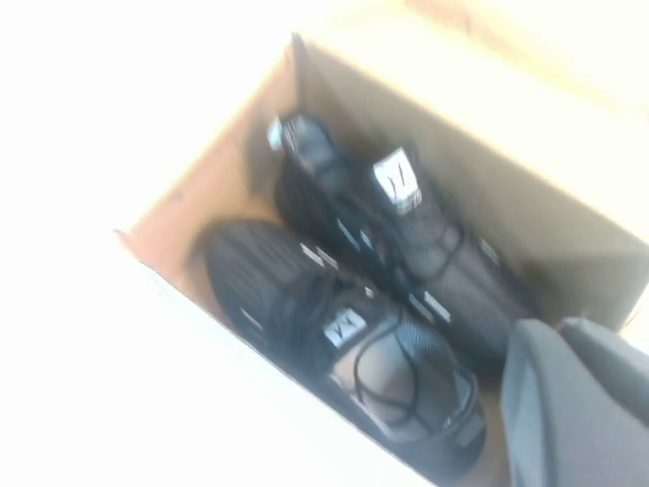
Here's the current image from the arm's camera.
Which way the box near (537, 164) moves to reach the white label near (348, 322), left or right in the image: left.
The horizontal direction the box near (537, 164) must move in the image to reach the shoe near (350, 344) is left.
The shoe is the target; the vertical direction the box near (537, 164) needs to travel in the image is down.
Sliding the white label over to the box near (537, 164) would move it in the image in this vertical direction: up.
